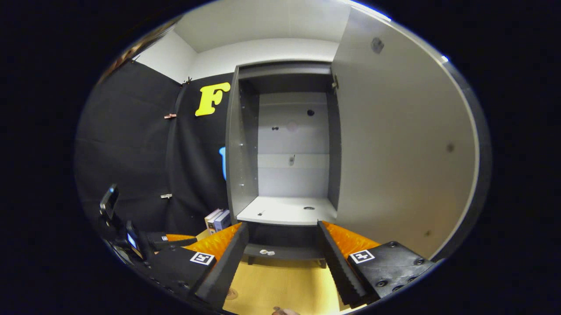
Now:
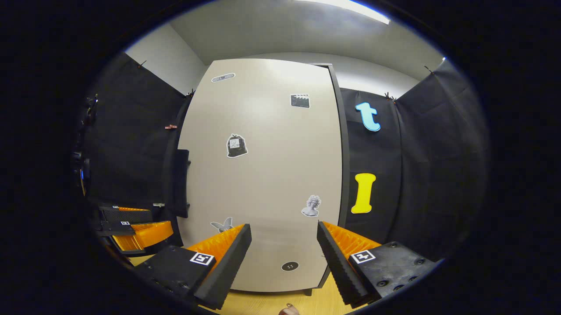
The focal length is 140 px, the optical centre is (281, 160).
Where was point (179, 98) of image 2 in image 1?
[175, 86]
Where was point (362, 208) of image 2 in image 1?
hidden
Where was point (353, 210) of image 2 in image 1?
hidden
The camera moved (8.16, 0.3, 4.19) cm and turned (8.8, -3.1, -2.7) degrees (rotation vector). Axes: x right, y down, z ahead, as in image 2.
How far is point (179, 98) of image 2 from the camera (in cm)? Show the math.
In image 1: (175, 86)
Lens distortion: too large to triangulate
Depth ≈ 90.3 cm
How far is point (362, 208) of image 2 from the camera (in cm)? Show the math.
In image 1: hidden, so can't triangulate
Depth ≈ 73.4 cm
